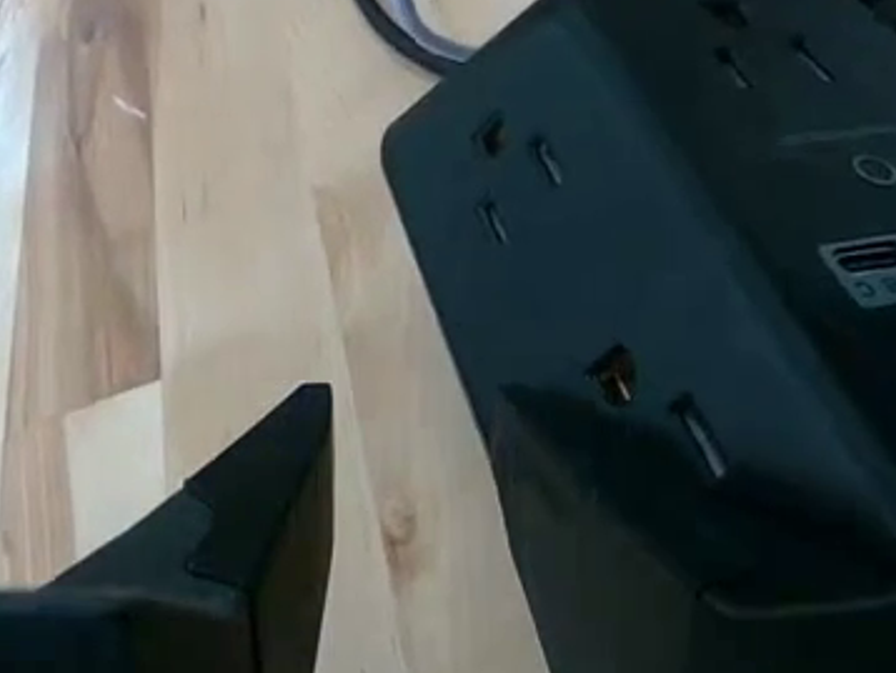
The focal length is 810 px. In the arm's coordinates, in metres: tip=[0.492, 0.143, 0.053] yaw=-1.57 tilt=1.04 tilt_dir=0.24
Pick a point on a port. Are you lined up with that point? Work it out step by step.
Port: pixel (867, 261)
Spot straight below the gripper: (505, 538)
Offset right in the picture ≈ 0.054 m
Offset up in the picture ≈ 0.002 m
Picture right, in the arm's axes = (cos(yaw), sin(yaw)) = (cos(-1.57), sin(-1.57)) = (0.001, -1.000)
Picture up, in the arm's axes = (-sin(yaw), cos(yaw)) = (1.000, 0.001)
Move = offset right × picture right + offset up × picture up = 0.054 × (0.001, -1.000) + 0.002 × (1.000, 0.001) = (0.002, -0.054) m
Target = tip + move = (0.492, 0.143) + (0.002, -0.054) = (0.494, 0.089) m
Distance to move = √(0.002² + (-0.054)²) = 0.054 m
Lined up (within 0.02 m)? 0.054 ≥ 0.02, so no
